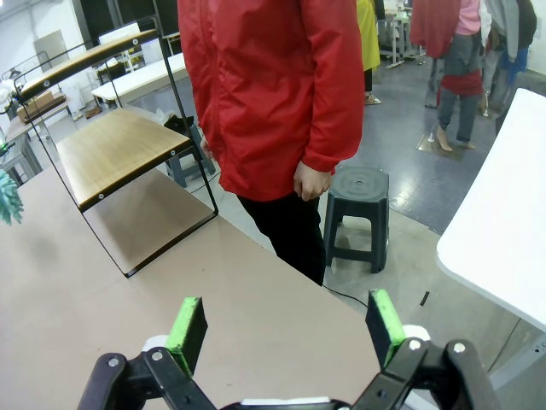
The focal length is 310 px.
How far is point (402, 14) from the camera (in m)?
3.302
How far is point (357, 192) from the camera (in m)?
1.275
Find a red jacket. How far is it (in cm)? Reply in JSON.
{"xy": [274, 66], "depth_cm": 54.0}
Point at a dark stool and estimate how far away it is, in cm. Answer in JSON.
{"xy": [359, 191], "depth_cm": 127.9}
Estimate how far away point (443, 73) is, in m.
1.855
